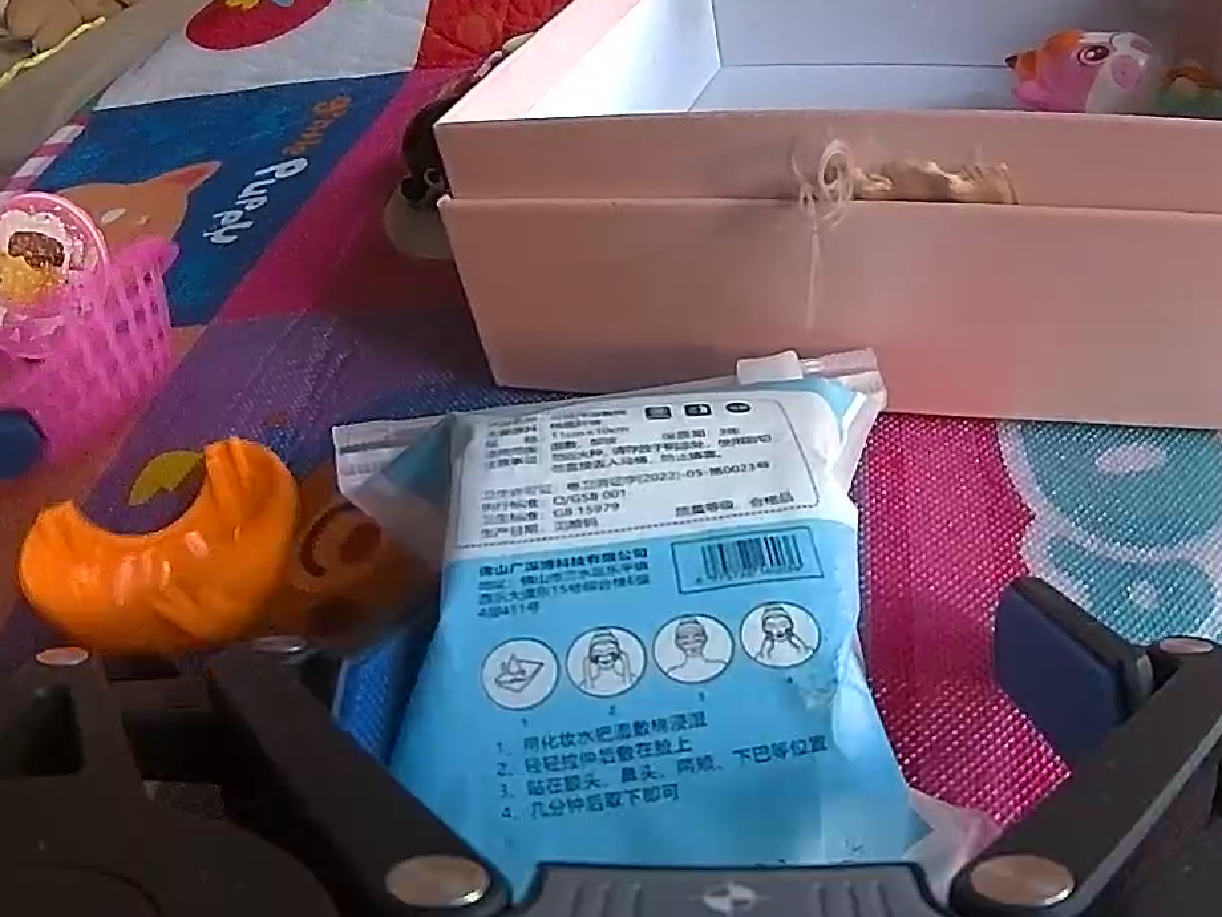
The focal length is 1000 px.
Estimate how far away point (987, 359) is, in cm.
19.1
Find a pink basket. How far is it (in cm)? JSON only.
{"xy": [77, 407], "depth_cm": 23.9}
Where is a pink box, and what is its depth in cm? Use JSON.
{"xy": [1177, 269], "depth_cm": 16.9}
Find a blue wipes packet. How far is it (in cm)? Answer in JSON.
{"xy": [638, 683], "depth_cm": 10.2}
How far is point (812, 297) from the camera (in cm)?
19.2
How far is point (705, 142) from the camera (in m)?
0.179
